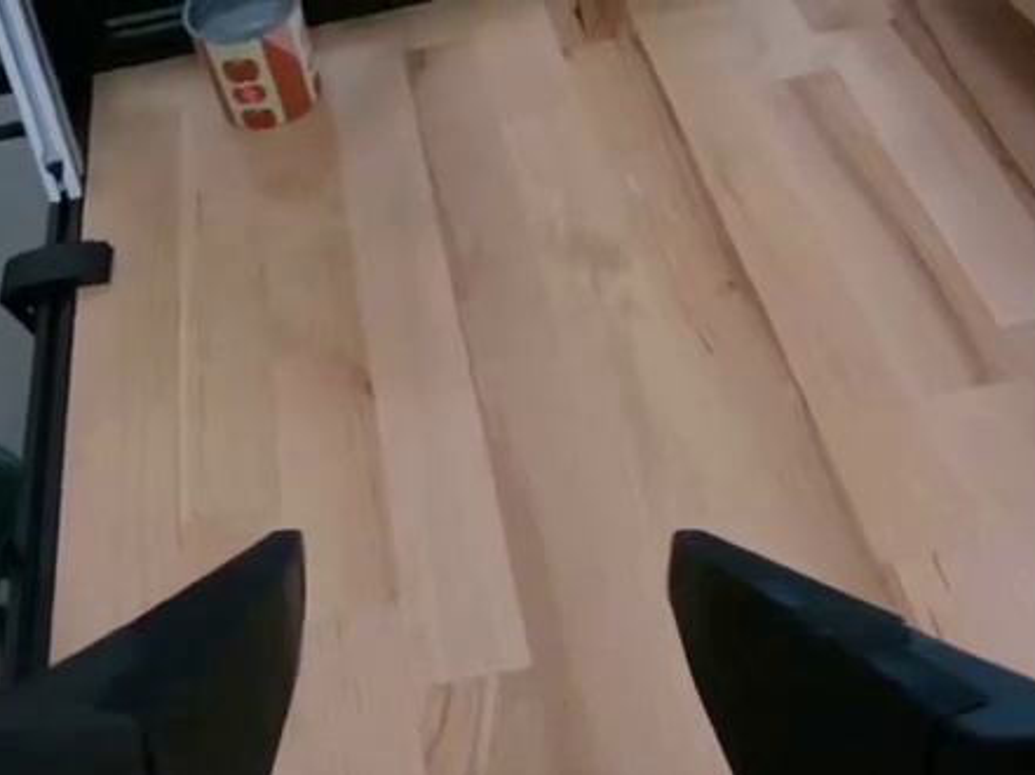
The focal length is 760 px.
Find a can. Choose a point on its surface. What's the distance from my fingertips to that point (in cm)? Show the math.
Where the fingertips would meet: at (499, 557), depth ≈ 10.9 cm
Can: at (252, 43), depth ≈ 40.4 cm
Ahead = object depth - fingertip depth = 40.4 - 10.9 = 29.5 cm
Right of the fingertips ≈ -10.3 cm
Down from the fingertips ≈ -22.4 cm
Distance = sqrt(ahead^2 + right^2 + down^2) = sqrt(29.5^2 + (-10.3)^2 + (-22.4)^2) = 38.4 cm
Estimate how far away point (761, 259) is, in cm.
36.4
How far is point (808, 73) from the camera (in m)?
0.416
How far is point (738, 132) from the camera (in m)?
0.403
